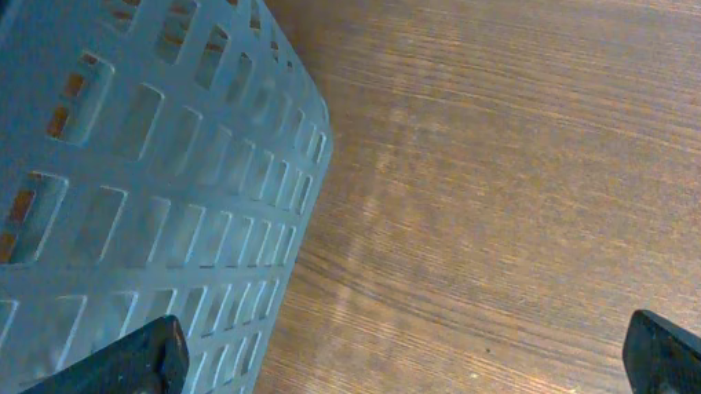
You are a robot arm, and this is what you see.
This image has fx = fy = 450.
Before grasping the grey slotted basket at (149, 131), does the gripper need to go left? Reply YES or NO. YES
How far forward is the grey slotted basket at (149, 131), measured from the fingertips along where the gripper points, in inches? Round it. Around 3 inches to go.
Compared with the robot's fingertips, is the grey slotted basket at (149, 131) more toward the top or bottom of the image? The grey slotted basket at (149, 131) is nearer the top of the image than the robot's fingertips.
